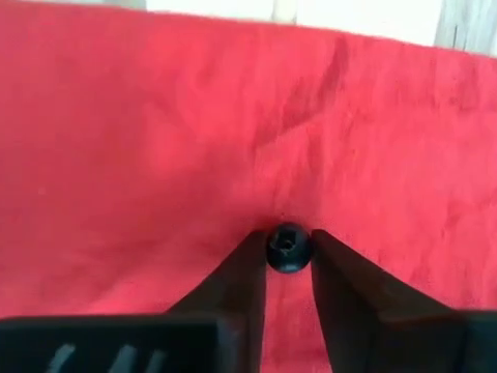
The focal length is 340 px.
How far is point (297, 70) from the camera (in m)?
0.092
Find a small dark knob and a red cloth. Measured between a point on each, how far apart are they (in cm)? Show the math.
Small dark knob: at (289, 247), depth ≈ 9.9 cm
Red cloth: at (137, 134), depth ≈ 9.2 cm
Offset in the image plane ≈ 5.3 cm
Depth offset = 9.9 − 9.2 = 0.7 cm
Straight-line distance = √(offset in the image plane² + depth offset²) = √(5.3² + 0.7²) = 5.3 cm
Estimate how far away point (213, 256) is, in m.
0.102
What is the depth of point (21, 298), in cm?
10.1
